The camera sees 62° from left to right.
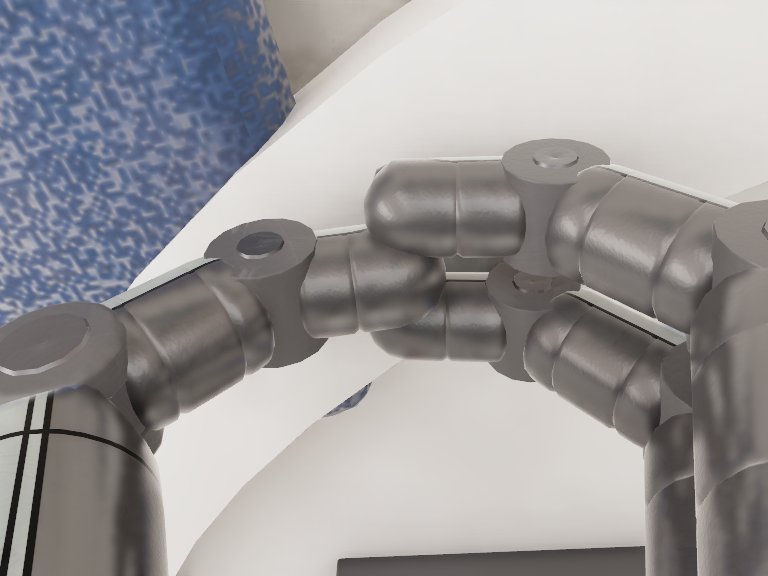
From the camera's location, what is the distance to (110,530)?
6.3cm

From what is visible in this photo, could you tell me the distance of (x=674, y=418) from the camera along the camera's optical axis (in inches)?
3.33

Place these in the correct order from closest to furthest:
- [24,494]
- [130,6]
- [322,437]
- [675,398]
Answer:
[24,494] → [675,398] → [130,6] → [322,437]

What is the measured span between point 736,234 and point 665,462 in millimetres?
30

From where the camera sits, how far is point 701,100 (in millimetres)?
101

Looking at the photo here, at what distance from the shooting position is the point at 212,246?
0.103 meters

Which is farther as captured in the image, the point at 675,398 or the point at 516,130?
the point at 516,130

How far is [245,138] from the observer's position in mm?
120

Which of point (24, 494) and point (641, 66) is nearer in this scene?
point (24, 494)

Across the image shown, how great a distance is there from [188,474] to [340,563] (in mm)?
92

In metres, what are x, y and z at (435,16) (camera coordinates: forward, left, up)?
(0.106, -0.009, 0.045)

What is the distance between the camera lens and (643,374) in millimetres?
91

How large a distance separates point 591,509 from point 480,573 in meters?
0.045

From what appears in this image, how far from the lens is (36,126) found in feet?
0.386

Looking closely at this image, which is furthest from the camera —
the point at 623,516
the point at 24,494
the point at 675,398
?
the point at 623,516

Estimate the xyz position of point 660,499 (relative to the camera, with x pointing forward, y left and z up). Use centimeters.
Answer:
(7.7, -3.4, -2.6)

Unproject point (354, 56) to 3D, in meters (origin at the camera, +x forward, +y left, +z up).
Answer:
(0.122, 0.006, 0.045)

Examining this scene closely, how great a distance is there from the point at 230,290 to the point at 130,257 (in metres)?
0.052

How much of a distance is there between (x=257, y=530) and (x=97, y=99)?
0.520 feet

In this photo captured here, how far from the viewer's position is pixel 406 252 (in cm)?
10.0

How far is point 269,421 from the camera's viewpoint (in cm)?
14.8

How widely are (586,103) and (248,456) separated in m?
0.110

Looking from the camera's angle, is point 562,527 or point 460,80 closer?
point 460,80
